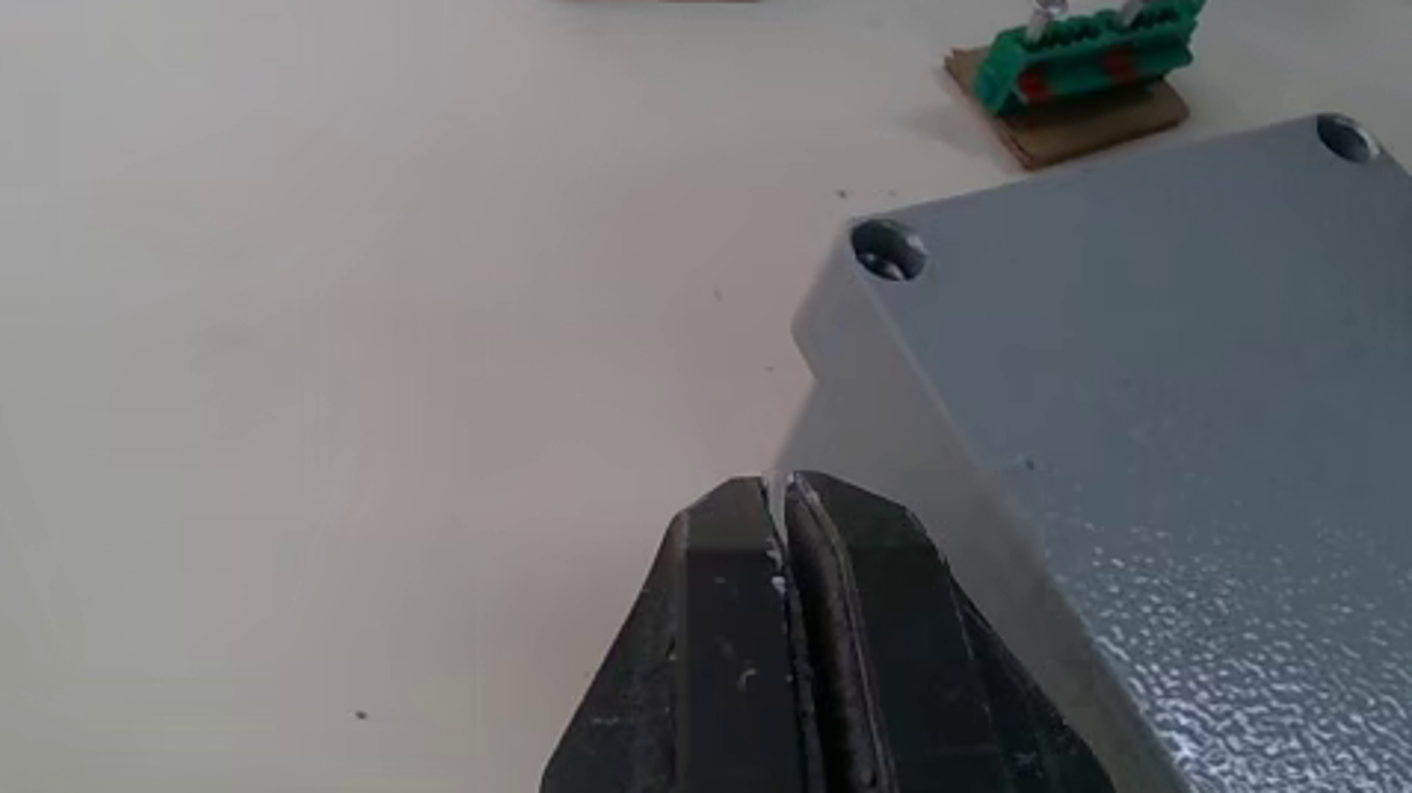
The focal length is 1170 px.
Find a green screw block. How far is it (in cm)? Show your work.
Location: (1084, 54)
Edge pixels: (1081, 15), (1098, 90)
Size in pixels = sqrt((1098 - 1081)^2 + (90 - 15)^2) = 77 px
Physical size ≈ 1.4 cm
Distance from the camera = focal length * physical size / size in pixels = 1170 * 1.4 / 77 = 21.3 cm
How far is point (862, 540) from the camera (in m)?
0.087
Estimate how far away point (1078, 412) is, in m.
0.104
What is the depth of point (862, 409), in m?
0.112
